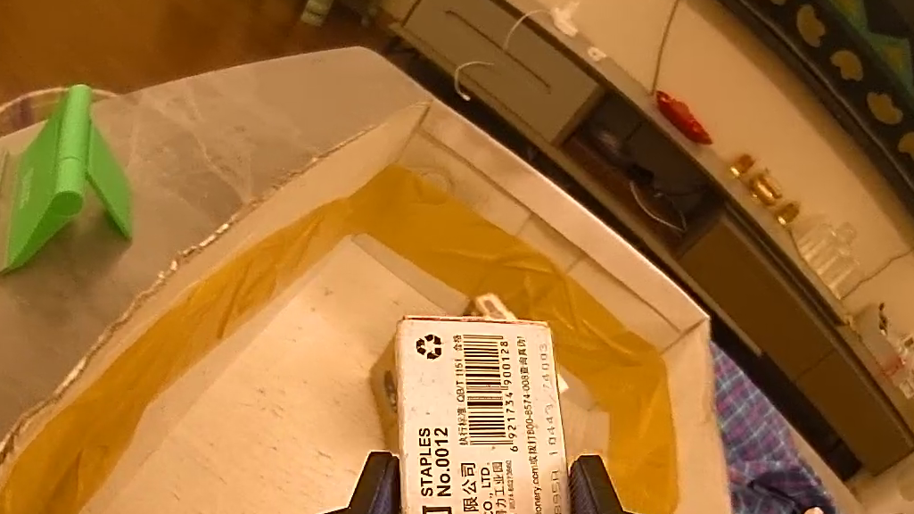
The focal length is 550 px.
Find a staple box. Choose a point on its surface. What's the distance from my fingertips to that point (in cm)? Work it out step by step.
Where the fingertips would meet: at (479, 470), depth ~ 13.1 cm
Staple box: at (485, 468), depth ~ 11.1 cm
Ahead = object depth - fingertip depth = 11.1 - 13.1 = -2.0 cm
Right of the fingertips ~ 0.1 cm
Down from the fingertips ~ -0.6 cm
Distance = sqrt(ahead**2 + right**2 + down**2) = sqrt((-2.0)**2 + 0.1**2 + (-0.6)**2) = 2.1 cm
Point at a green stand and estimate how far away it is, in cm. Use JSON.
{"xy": [61, 182], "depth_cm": 19.3}
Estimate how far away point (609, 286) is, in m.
0.34
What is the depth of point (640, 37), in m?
1.57
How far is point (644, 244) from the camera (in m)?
1.67
